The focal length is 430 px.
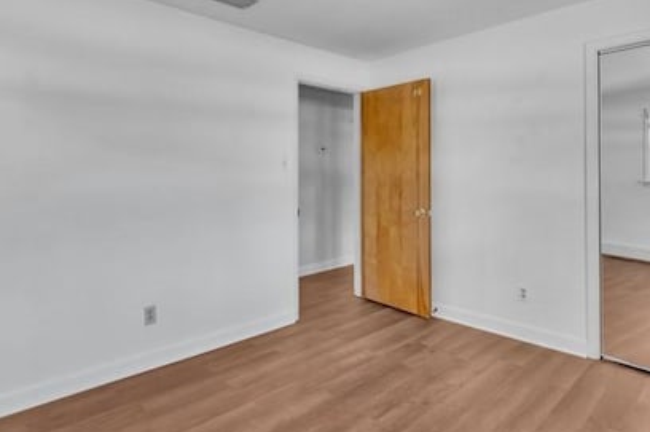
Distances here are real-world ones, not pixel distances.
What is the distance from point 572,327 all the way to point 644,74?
71.7 inches

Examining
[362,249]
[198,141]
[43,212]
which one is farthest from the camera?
[362,249]

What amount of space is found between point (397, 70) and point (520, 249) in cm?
207

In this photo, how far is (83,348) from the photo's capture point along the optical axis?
9.33ft

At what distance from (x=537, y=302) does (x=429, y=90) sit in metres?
1.98

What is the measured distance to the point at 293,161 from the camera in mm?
3838

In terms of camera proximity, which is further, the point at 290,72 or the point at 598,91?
the point at 290,72

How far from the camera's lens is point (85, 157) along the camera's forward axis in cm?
274

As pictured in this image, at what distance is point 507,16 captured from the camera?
315cm

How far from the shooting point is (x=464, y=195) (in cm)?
374

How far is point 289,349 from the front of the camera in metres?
3.36

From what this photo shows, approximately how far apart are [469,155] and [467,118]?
0.32 meters

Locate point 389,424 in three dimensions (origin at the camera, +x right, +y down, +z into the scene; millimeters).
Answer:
(344, 1074, 2373)

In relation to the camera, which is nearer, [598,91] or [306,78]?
[598,91]

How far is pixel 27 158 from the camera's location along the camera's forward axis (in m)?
2.54

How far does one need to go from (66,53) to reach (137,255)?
135 cm

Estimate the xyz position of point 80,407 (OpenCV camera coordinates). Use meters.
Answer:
(-1.38, 1.07, 2.65)

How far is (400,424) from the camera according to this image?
2368 mm

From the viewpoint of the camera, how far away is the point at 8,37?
2409mm

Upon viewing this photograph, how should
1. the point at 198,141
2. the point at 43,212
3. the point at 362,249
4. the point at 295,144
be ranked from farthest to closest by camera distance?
the point at 362,249 > the point at 295,144 > the point at 198,141 > the point at 43,212

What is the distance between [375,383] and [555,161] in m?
2.03

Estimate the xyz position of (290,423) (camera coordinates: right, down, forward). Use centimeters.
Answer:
(-17, 108, 242)

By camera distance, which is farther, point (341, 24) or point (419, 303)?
point (419, 303)
